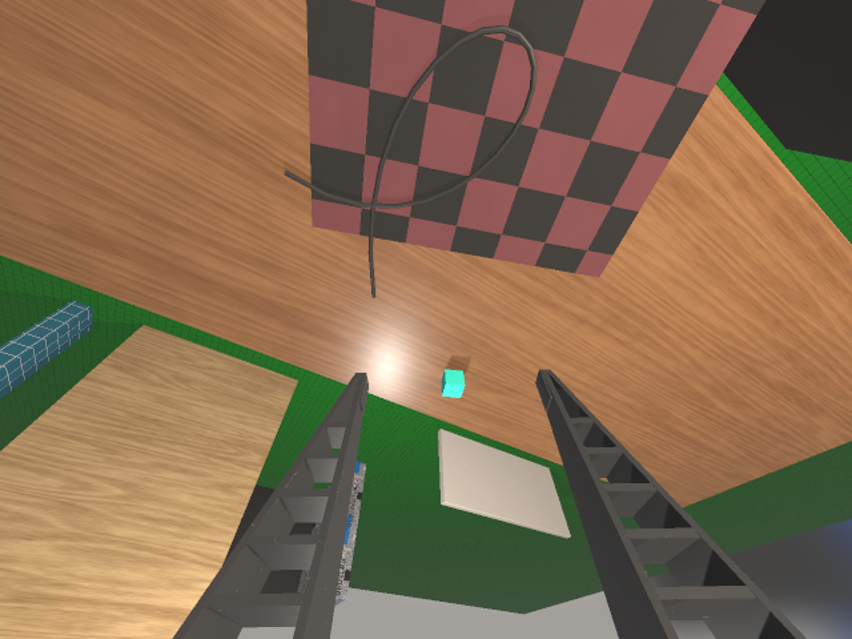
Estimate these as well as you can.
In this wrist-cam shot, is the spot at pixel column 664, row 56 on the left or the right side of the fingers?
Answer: The spot at pixel column 664, row 56 lies to the gripper's right.
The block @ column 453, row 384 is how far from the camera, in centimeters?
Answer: Looking through the camera, the block @ column 453, row 384 is about 47.1 centimeters away.
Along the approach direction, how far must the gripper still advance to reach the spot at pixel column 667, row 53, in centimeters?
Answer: The approach-axis offset between the TCP and the spot at pixel column 667, row 53 is 25.4 centimeters.
